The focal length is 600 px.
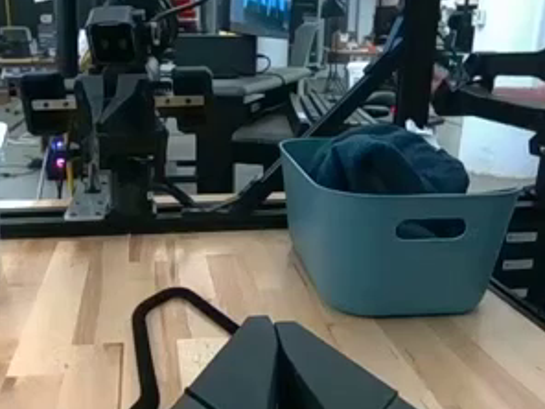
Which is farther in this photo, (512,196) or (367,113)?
(367,113)

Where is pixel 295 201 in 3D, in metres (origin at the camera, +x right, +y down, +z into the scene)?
(0.024, -0.002, 0.691)

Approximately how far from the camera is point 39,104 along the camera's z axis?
1.950 ft

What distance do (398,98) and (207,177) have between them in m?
0.521

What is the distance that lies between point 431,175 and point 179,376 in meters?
0.304

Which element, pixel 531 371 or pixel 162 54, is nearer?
pixel 531 371

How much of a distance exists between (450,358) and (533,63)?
0.532 m

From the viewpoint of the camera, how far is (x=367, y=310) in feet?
1.934

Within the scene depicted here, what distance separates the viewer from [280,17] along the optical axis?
4.636 feet

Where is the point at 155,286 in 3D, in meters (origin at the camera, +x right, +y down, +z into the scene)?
(-0.129, 0.090, 0.639)

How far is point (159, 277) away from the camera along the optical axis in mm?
661

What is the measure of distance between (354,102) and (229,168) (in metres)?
0.461

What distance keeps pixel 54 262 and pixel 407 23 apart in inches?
21.46

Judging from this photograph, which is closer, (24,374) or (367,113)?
(24,374)

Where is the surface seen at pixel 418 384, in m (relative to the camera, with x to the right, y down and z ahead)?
(0.116, 0.145, 0.483)

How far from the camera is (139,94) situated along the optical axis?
59.7 centimetres

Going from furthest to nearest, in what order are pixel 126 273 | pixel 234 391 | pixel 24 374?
pixel 126 273, pixel 24 374, pixel 234 391

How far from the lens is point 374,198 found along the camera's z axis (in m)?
0.549

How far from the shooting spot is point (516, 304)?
625 millimetres

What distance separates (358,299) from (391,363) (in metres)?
0.090

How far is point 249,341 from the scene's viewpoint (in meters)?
0.094

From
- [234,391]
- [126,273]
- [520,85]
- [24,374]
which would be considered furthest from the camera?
[520,85]

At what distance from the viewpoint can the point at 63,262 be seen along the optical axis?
693mm
